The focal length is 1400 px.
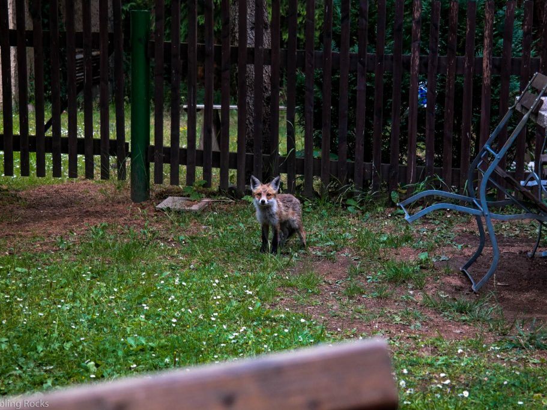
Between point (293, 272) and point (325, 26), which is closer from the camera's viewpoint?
point (293, 272)

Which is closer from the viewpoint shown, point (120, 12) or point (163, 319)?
point (163, 319)

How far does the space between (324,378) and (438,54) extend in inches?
561

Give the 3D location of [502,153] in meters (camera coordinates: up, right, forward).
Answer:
(0.40, 1.76, 10.76)

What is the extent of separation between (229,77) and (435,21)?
8.33 feet

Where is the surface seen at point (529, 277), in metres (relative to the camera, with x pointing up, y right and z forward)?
(-0.62, 2.19, 11.94)

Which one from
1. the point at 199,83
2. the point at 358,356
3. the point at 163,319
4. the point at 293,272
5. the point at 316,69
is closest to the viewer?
the point at 358,356

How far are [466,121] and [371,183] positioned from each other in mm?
1482

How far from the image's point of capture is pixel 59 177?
696 inches

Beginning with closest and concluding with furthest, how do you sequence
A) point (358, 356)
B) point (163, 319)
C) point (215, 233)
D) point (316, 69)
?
point (358, 356), point (163, 319), point (215, 233), point (316, 69)

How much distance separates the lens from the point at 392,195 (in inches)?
641

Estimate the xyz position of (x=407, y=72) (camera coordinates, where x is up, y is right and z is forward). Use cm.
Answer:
(152, 154, 1600)

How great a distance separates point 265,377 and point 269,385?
16 mm

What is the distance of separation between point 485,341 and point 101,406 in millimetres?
6935

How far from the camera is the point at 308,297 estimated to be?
35.1 ft

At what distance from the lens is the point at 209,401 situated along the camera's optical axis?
2451 mm

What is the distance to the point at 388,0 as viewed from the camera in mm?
18140

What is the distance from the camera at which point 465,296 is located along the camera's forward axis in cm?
1091

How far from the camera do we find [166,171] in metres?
20.9

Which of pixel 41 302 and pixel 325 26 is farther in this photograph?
pixel 325 26

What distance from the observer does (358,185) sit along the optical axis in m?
16.4

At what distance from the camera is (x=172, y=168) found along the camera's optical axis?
55.6 feet

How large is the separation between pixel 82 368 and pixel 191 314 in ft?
6.04
